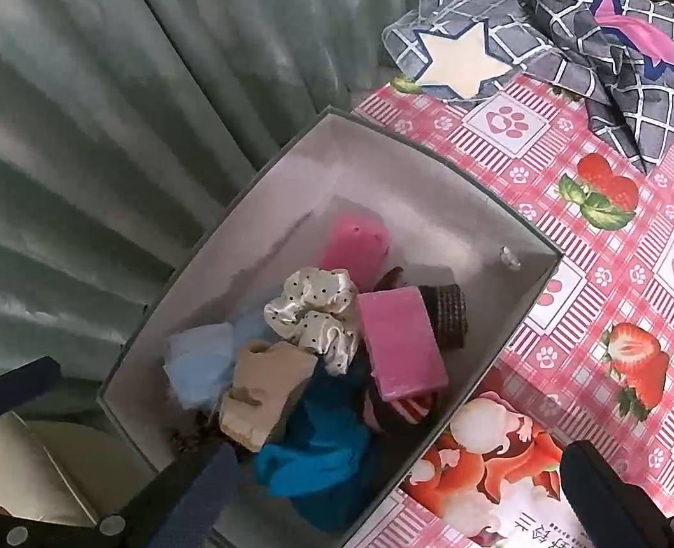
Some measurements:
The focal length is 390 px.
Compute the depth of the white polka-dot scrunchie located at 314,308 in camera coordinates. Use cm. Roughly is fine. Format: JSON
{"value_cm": 28}
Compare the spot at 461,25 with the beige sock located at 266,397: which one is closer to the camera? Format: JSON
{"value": "beige sock located at 266,397"}
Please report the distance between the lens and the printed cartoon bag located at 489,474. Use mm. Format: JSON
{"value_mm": 213}
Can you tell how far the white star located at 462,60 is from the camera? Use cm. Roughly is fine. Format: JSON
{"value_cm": 38}
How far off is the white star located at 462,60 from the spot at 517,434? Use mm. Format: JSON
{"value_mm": 379}
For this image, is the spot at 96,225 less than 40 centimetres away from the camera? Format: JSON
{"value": false}
